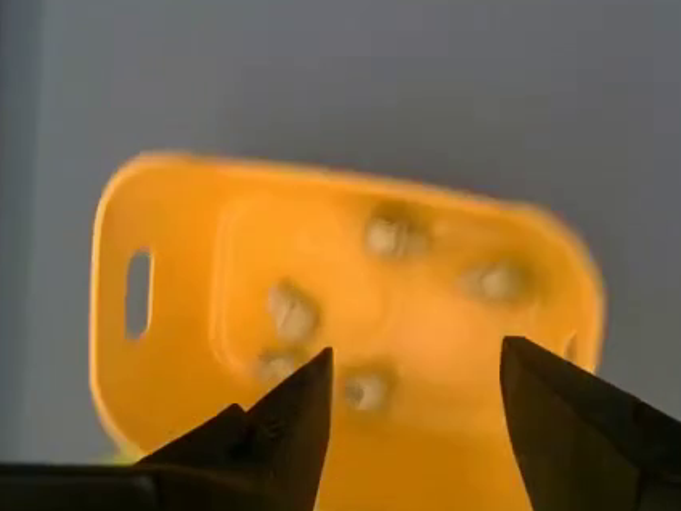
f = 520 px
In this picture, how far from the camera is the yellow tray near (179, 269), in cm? About 20.9 centimeters from the camera.
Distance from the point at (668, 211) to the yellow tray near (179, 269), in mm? Around 180 millimeters.
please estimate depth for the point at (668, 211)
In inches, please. The depth is 6.7 inches.
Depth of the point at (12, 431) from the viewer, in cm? Roughly 30.7 centimeters from the viewpoint.
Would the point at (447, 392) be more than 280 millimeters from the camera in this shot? nope
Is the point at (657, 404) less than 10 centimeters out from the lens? nope
